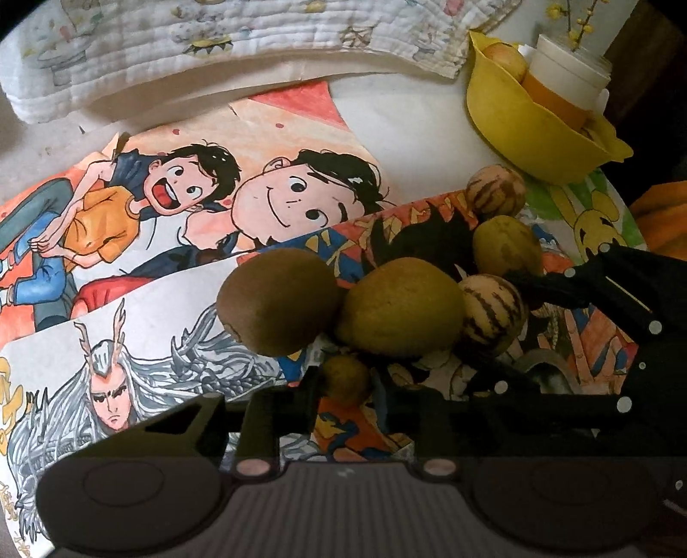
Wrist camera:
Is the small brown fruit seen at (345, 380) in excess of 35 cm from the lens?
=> No
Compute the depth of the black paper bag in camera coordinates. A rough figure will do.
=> No black paper bag visible
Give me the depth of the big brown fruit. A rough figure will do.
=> 15 cm
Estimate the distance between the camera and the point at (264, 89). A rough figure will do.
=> 24 cm
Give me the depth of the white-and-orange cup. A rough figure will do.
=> 19 cm
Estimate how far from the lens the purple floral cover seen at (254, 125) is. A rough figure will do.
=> No purple floral cover in view
